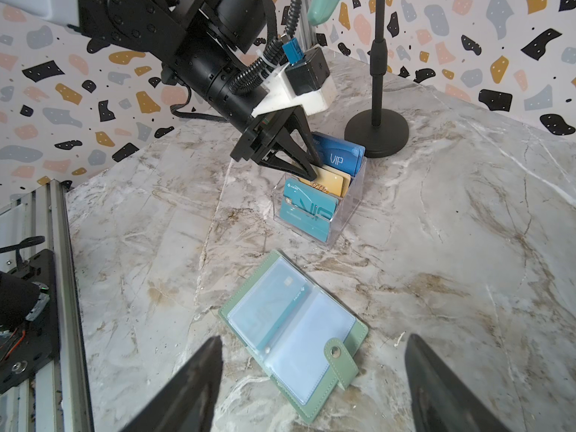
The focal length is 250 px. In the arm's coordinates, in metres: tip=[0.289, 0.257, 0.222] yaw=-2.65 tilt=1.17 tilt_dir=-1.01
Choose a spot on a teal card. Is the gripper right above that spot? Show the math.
Teal card: pixel (271, 310)
Where the gripper would land: (345, 398)
Offset right in the image ≈ -0.081 m
Offset up in the image ≈ 0.082 m
Image right, in the arm's axes = (cos(yaw), sin(yaw)) = (cos(-2.65), sin(-2.65)) = (-0.882, -0.472)
Image up, in the arm's axes = (-sin(yaw), cos(yaw)) = (0.472, -0.882)
Move = offset right · image right + offset up · image up = -0.081 · (-0.882, -0.472) + 0.082 · (0.472, -0.882) = (0.110, -0.034) m
Target = tip + move = (0.289, 0.257) + (0.110, -0.034) = (0.399, 0.223) m
Distance to move = √(0.110² + (-0.034)²) = 0.115 m
Lined up (within 0.02 m)? 0.115 ≥ 0.02, so no
